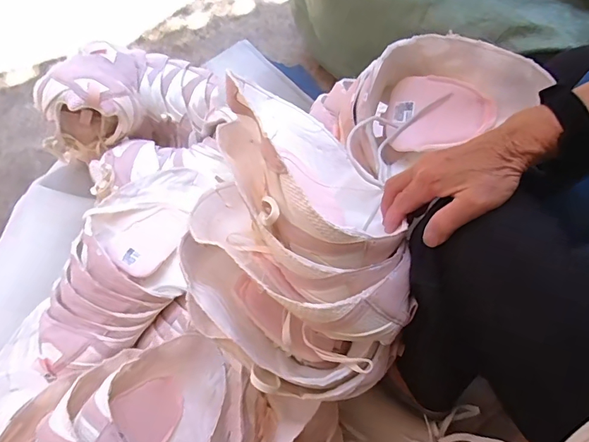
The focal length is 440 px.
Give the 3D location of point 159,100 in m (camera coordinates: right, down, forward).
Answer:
(-0.246, -0.220, 0.838)

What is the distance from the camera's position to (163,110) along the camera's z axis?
2.771ft

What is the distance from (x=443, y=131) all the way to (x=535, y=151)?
0.553 feet

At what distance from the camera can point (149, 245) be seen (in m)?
0.697

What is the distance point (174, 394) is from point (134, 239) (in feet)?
0.773

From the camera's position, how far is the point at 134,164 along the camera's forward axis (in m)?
0.774

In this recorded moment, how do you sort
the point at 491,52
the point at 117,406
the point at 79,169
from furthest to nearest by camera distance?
the point at 79,169 > the point at 117,406 > the point at 491,52

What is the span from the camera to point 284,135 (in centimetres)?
46.9

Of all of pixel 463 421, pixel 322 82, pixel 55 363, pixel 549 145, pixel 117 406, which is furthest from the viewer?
pixel 322 82

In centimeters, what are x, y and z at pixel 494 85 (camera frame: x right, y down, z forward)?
(21.6, -14.6, 46.3)

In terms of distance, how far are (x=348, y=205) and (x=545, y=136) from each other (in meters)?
0.209

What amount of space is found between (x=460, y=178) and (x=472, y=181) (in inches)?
0.41

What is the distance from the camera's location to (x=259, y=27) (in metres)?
1.116

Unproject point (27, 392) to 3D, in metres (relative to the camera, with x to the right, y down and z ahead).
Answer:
(-0.341, 0.221, 0.602)

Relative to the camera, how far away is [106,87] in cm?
73.6

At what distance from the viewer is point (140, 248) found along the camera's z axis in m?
0.691

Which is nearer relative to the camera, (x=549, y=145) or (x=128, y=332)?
(x=549, y=145)

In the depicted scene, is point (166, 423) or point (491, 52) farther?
point (166, 423)

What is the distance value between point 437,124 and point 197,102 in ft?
1.628

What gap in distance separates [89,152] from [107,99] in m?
0.115

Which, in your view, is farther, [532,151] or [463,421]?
[463,421]

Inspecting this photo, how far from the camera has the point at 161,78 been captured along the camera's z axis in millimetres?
842

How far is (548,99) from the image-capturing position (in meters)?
0.351
